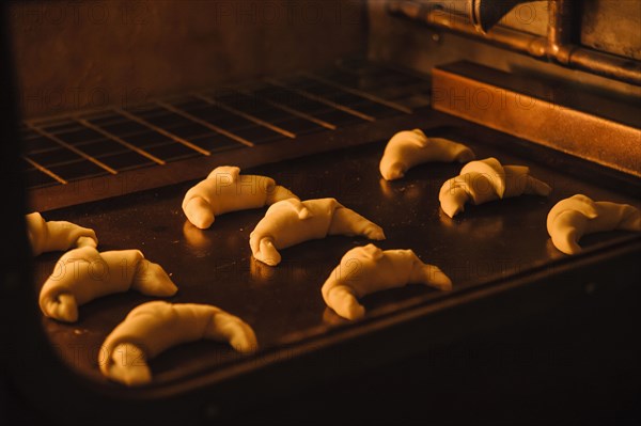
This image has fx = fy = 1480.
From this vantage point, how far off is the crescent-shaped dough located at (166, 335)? The crescent-shaped dough located at (166, 335) sits about 38.5 inches away.
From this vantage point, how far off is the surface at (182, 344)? The surface at (182, 344) sits about 39.4 inches away.
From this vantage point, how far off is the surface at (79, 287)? The surface at (79, 287) sits about 41.1 inches away.
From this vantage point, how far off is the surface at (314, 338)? The surface at (314, 338) sits about 36.0 inches away.
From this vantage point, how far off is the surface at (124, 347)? The surface at (124, 347) sits about 37.6 inches away.
